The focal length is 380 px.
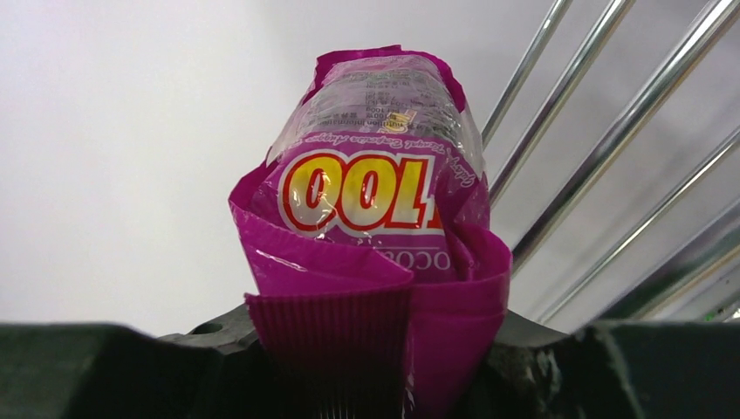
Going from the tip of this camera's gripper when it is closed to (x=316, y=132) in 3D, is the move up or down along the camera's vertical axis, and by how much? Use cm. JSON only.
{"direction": "up", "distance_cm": 3.6}

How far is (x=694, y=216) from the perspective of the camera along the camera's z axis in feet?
1.209

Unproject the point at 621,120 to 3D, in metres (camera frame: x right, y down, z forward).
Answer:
(0.207, -0.078, 0.312)

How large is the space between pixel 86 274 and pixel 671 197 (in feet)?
2.181

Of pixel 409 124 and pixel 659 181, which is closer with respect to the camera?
pixel 409 124

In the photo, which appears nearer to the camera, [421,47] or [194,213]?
[421,47]

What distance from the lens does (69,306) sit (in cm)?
51.4

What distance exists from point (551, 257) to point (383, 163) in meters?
0.387

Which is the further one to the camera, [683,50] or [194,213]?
[194,213]

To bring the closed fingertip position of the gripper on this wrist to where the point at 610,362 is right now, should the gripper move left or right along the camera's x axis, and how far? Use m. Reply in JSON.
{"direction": "right", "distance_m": 0.021}

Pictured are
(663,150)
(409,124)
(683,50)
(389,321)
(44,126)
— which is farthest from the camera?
(44,126)

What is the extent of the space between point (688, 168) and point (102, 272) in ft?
2.135

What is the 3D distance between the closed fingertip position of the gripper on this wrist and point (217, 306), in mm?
414

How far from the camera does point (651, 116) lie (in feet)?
0.987

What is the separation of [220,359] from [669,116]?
38.9cm

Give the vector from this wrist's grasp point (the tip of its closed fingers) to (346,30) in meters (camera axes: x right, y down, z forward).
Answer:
(-0.021, -0.160, 0.141)

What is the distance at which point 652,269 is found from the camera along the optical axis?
40.8cm

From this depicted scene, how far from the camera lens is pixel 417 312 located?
6.1 centimetres

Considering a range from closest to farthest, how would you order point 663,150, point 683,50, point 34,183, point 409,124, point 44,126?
1. point 409,124
2. point 683,50
3. point 663,150
4. point 44,126
5. point 34,183

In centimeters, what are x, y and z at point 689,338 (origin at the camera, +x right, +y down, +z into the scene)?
(2.7, 1.1, 3.2)

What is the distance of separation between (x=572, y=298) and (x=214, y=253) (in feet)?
1.397

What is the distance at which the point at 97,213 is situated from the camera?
1.359 ft

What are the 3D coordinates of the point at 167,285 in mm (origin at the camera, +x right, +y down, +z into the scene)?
(-261, 91, 476)

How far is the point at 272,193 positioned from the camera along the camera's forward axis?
0.250 ft

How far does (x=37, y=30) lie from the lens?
30.6 centimetres

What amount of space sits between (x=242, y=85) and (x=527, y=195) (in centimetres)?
28.0

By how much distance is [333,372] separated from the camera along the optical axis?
0.223 ft
